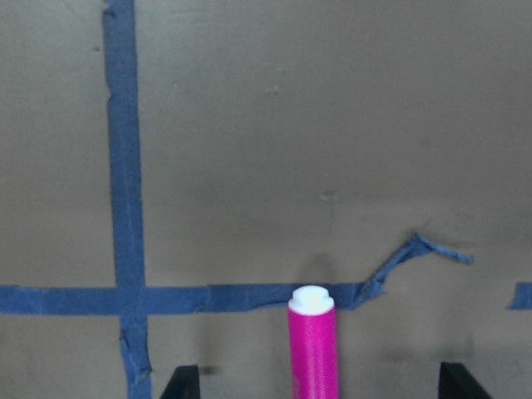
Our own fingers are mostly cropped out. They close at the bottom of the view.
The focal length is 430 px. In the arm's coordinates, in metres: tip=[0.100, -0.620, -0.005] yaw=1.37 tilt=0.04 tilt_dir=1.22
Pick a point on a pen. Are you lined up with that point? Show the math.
Pen: pixel (312, 372)
Where the gripper would land: (318, 381)
Gap right in the picture ≈ -0.003 m
Gap up in the picture ≈ 0.012 m
Picture right, in the arm's axes = (cos(yaw), sin(yaw)) = (cos(1.37), sin(1.37)) = (0.199, 0.980)
Picture up, in the arm's axes = (-sin(yaw), cos(yaw)) = (-0.980, 0.199)
Move = gap right * picture right + gap up * picture up = -0.003 * (0.199, 0.980) + 0.012 * (-0.980, 0.199) = (-0.012, -0.001) m
Goal = tip + move = (0.100, -0.620) + (-0.012, -0.001) = (0.088, -0.621) m
Length of the move = sqrt((-0.012)^2 + (-0.001)^2) = 0.012 m
Lined up (within 0.02 m)? 0.012 < 0.02, so yes
